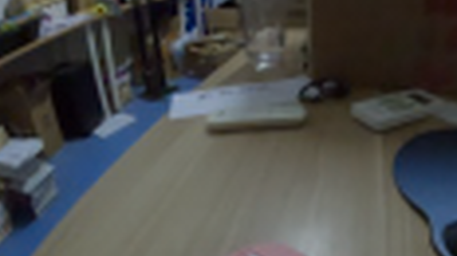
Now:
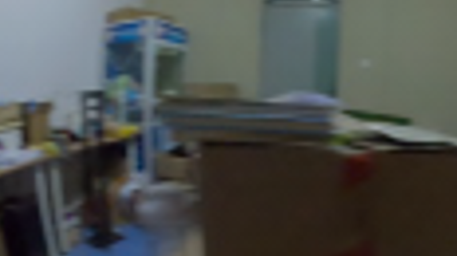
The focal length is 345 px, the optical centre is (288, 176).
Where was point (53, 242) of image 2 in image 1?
[106, 100]
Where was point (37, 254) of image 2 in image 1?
[91, 113]
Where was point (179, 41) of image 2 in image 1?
out of view
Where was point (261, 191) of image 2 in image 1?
out of view
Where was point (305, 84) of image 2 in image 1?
out of view
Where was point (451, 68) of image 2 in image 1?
out of view
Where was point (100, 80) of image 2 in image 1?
out of view
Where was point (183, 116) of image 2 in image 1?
out of view
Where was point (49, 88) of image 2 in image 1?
out of view
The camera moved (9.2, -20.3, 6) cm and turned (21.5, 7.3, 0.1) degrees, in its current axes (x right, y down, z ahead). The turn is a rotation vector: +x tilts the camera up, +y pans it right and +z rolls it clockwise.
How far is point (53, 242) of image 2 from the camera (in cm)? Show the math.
Same point in image 1: (106, 100)
Lens distortion: too large to triangulate
Depth ≈ 197.9 cm
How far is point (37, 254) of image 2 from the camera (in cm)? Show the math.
Same point in image 1: (91, 113)
Lens distortion: too large to triangulate
Depth ≈ 178.0 cm
